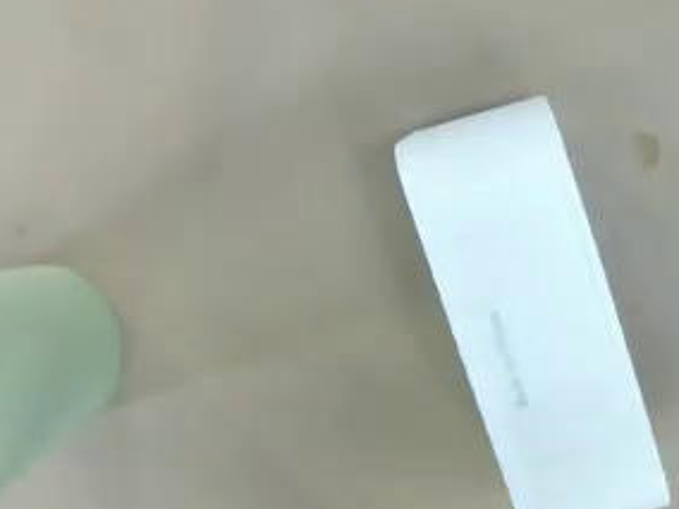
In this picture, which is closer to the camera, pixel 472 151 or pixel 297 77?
pixel 472 151

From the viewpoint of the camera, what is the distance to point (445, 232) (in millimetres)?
243

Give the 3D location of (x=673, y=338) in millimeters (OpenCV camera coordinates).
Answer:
(121, 30, 300)

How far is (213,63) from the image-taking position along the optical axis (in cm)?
32.5

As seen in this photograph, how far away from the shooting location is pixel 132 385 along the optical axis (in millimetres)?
349

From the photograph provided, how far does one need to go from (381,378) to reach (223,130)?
112 millimetres

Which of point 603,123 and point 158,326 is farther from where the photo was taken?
point 158,326

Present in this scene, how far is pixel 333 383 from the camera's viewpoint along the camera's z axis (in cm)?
33.0

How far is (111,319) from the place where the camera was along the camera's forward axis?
1.132 feet

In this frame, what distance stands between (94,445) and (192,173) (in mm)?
124

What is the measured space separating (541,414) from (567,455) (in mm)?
15

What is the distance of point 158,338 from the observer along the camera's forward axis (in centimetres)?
34.3

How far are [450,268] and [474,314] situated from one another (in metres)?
0.015

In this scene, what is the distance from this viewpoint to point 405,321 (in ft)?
1.053

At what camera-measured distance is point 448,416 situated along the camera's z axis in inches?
12.67

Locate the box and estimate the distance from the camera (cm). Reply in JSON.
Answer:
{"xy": [527, 321], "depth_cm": 24.1}

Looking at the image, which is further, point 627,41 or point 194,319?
point 194,319

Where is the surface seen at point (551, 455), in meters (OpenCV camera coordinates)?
(0.061, 0.059, 0.244)
